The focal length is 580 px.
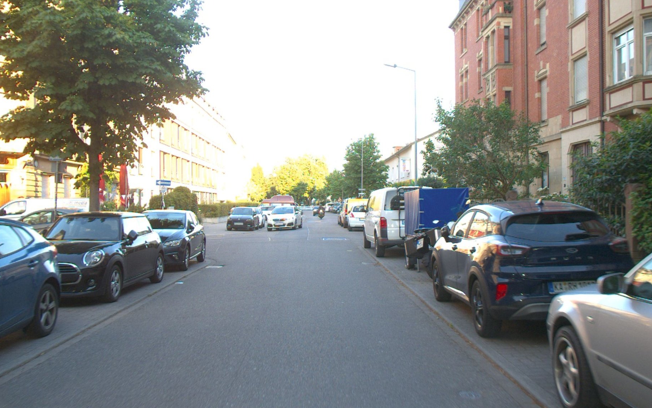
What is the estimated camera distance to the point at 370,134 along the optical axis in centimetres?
6911

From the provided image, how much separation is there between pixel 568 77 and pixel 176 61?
62.7 ft

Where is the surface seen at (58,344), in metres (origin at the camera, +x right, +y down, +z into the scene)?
(-3.12, 1.57, 6.79)

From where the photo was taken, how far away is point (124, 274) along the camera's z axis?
9.95m

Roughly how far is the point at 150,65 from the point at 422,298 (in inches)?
318

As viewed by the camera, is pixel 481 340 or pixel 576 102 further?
pixel 576 102

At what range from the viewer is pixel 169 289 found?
11.4m

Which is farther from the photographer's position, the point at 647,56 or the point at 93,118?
the point at 647,56

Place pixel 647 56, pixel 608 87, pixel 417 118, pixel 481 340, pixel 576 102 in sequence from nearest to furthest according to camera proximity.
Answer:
pixel 481 340, pixel 647 56, pixel 608 87, pixel 576 102, pixel 417 118

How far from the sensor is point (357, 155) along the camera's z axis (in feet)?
222

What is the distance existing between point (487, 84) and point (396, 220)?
21.0 meters

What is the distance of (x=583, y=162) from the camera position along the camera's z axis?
11.3 meters

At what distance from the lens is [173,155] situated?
206 feet

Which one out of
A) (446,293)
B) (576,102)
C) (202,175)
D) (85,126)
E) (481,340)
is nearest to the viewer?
(481,340)

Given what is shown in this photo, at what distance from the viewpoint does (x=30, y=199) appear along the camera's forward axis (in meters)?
27.8

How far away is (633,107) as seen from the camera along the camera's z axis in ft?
65.3

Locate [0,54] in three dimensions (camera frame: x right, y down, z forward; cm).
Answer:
(-700, -305, 1243)

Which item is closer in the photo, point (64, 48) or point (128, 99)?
point (64, 48)

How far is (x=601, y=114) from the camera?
76.3ft

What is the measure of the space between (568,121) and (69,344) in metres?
24.5

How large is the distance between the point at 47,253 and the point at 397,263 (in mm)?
9967

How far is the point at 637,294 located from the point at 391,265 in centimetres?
1169

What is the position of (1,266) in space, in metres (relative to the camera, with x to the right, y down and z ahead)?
(-3.38, 0.62, 6.04)
